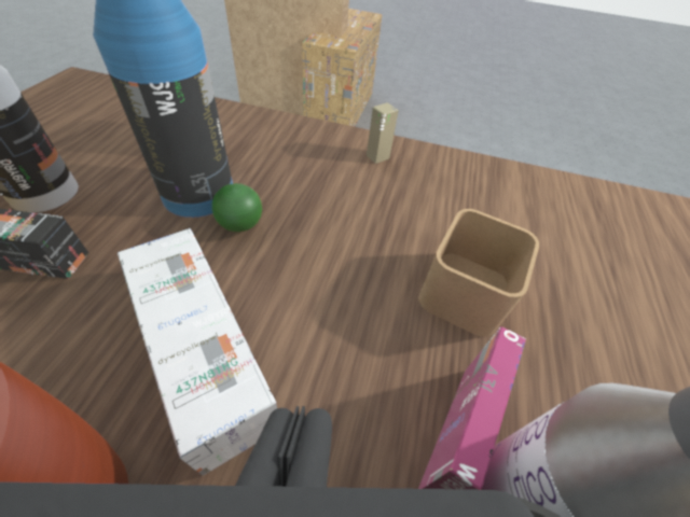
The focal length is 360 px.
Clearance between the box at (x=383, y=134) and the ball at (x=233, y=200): 0.140 m
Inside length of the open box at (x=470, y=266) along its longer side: 0.062 m
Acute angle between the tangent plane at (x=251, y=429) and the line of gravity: 0 degrees
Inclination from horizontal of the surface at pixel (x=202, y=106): 90 degrees
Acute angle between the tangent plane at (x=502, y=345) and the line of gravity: 89 degrees
